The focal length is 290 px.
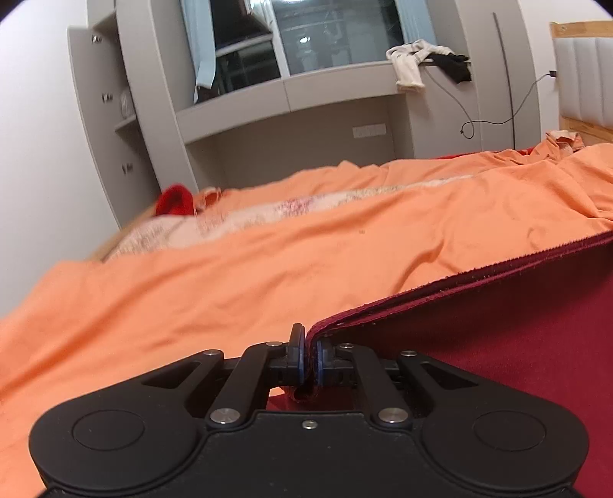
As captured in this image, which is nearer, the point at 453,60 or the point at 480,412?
the point at 480,412

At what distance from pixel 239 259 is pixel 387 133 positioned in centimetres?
199.5

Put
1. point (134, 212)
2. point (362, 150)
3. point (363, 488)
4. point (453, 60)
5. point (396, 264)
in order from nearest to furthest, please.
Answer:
point (363, 488)
point (396, 264)
point (453, 60)
point (134, 212)
point (362, 150)

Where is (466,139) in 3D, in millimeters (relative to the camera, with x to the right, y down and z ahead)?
(926, -781, 1477)

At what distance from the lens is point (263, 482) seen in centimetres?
4.4

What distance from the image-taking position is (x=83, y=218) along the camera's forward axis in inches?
52.31

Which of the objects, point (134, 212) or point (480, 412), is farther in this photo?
point (134, 212)

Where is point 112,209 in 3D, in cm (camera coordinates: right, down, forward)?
(-137.5, -38.3, 157.3)

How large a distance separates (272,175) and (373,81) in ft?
3.687

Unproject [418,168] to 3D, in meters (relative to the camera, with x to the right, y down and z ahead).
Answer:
(0.394, -0.377, 1.024)

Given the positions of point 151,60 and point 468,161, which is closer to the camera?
point 468,161

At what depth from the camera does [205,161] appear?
1885 millimetres

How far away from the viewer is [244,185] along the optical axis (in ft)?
7.434

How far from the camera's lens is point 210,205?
1.174 meters

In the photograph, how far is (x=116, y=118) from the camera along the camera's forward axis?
152.9 centimetres

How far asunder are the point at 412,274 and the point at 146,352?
0.348m

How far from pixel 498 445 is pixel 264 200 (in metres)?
1.052

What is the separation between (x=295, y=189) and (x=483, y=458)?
106.7 centimetres

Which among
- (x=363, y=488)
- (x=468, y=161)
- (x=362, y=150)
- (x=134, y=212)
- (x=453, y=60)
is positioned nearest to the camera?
(x=363, y=488)

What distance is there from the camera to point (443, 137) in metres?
1.494

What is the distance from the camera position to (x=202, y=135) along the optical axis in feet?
5.178

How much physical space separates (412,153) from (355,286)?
1.563 meters

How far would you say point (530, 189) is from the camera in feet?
1.475
